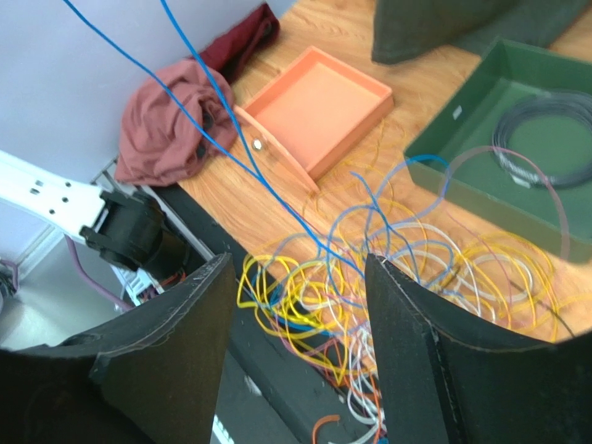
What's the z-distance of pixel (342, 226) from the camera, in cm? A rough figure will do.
50 centimeters
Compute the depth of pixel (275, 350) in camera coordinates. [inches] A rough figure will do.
18 inches
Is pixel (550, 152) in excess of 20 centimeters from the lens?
yep
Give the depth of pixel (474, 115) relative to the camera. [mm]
484 millimeters
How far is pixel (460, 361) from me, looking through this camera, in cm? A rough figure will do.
6 centimeters
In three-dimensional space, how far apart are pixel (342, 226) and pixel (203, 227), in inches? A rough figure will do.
9 inches
